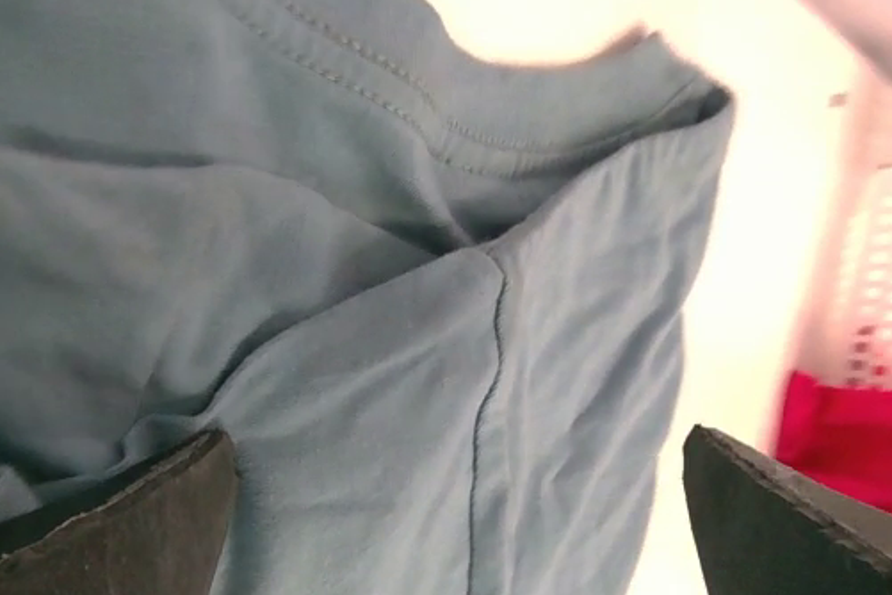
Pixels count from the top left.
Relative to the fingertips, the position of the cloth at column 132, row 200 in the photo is higher.
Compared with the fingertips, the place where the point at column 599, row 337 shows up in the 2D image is higher.
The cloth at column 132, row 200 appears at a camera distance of 14.2 cm.
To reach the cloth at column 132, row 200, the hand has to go left.
